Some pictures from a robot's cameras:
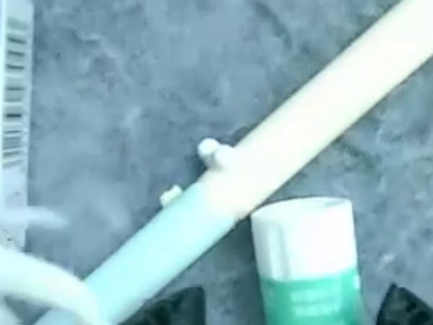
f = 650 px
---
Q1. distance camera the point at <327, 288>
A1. 119 mm

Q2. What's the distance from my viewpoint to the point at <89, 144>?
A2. 137 mm

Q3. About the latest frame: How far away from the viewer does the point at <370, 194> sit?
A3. 134 mm

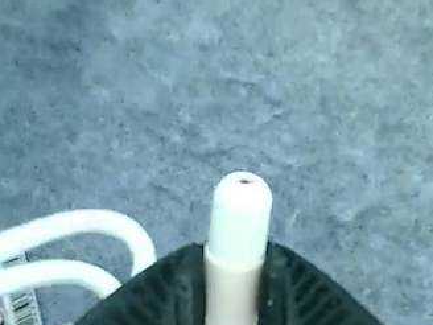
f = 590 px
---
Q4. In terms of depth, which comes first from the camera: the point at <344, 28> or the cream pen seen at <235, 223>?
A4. The cream pen seen at <235, 223>

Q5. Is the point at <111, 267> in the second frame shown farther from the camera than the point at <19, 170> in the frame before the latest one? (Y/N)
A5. Y

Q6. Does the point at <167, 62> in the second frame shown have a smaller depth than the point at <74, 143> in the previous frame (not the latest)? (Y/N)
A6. N

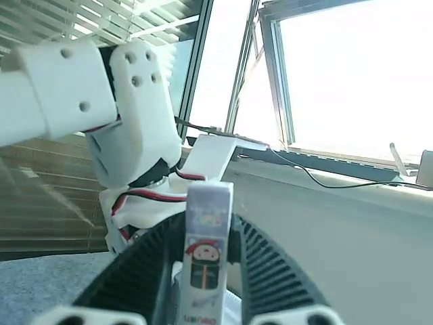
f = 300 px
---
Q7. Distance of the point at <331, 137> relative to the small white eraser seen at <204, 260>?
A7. 886 mm

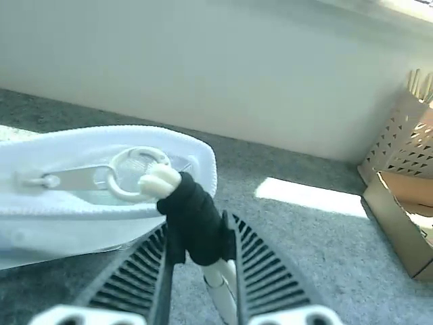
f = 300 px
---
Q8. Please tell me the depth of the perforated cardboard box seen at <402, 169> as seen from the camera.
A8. 497 mm

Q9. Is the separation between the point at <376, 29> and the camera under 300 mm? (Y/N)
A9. N

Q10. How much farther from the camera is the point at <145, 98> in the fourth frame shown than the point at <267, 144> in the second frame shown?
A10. 307 mm

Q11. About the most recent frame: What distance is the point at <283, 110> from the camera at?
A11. 503 mm

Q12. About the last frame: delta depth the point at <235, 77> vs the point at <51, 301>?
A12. 218 mm

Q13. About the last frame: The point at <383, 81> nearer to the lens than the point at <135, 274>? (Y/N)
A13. N

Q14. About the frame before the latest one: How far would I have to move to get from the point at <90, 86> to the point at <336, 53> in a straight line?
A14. 849 mm

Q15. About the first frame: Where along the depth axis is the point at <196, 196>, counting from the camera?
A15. 128 mm

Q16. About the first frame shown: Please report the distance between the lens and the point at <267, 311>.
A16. 126 mm

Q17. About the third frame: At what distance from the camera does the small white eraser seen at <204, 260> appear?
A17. 112 mm

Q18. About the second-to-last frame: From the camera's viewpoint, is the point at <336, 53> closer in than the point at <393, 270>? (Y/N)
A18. N

